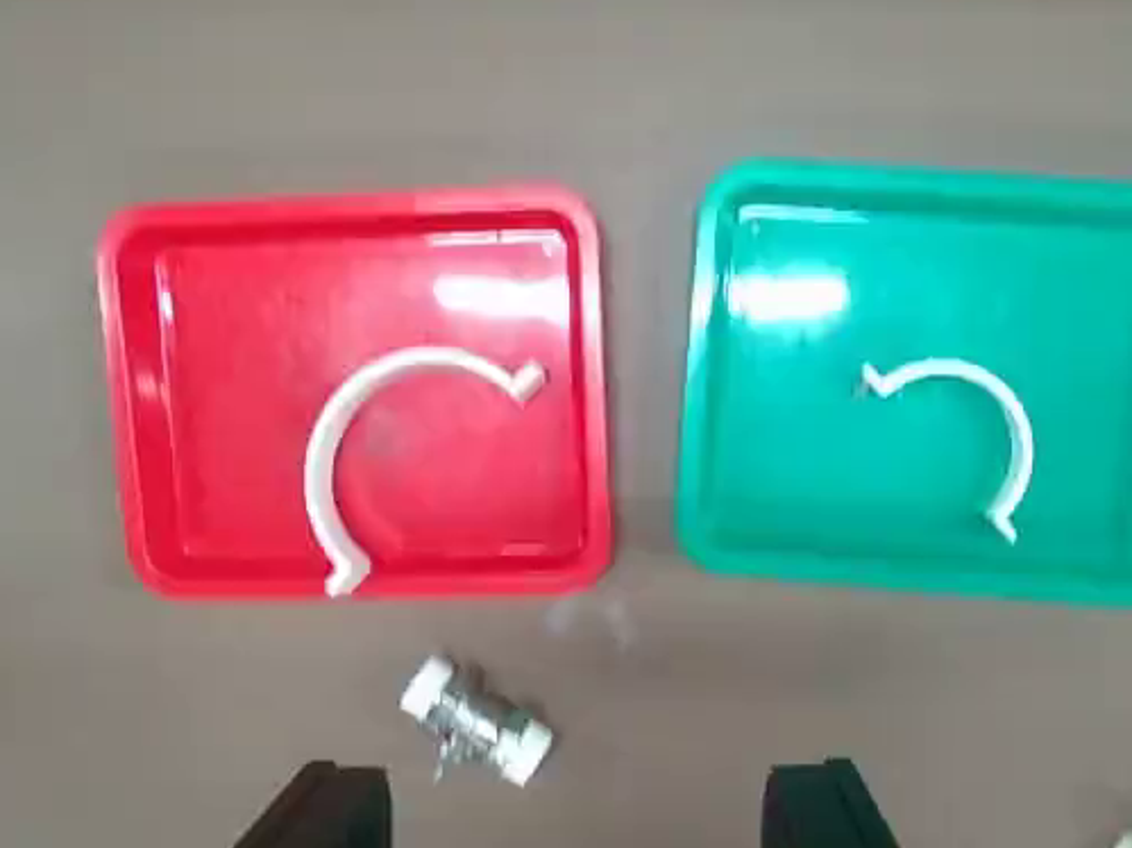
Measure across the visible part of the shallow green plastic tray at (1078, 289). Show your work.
Physical size ≈ 26.3 cm
Opposite edges: (940, 591), (971, 175)
Apparent size = √((971 - 940)² + (591 - 175)²) = 417 px
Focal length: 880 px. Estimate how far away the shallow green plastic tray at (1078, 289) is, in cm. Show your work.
Depth = focal length × physical size / apparent size = 880 × 26.3 / 417 = 55.5 cm
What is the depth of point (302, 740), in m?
0.637
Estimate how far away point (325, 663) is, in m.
0.628
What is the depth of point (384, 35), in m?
0.565
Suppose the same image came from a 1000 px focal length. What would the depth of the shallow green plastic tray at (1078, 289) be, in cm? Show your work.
Depth = focal length × physical size / apparent size = 1000 × 26.3 / 417 = 63.1 cm
